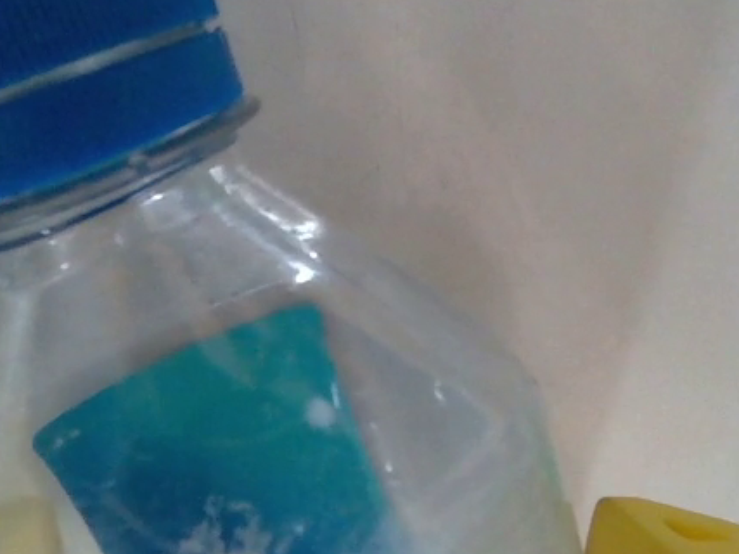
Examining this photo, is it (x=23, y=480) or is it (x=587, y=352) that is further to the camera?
(x=587, y=352)

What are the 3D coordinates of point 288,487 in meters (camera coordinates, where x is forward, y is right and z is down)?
(0.072, -0.009, 0.022)

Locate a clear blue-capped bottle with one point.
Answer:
[241,438]

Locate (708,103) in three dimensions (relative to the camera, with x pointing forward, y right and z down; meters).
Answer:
(0.100, 0.048, -0.025)

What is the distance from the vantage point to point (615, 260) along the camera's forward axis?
0.342 feet

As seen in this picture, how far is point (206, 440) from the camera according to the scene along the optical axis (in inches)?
2.77

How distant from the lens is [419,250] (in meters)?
0.096

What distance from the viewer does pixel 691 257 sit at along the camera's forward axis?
10.7 centimetres

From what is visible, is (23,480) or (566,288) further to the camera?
(566,288)

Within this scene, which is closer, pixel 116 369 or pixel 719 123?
pixel 116 369

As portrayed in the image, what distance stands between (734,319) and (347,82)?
2.90 inches

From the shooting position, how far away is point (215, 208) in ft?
0.279

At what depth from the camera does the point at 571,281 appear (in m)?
0.103

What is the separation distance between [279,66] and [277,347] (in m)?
0.035

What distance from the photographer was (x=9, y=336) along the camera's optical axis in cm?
8.1

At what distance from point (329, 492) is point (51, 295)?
4.1 cm

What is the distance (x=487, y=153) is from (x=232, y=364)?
45 millimetres

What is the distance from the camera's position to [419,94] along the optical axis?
0.089 metres
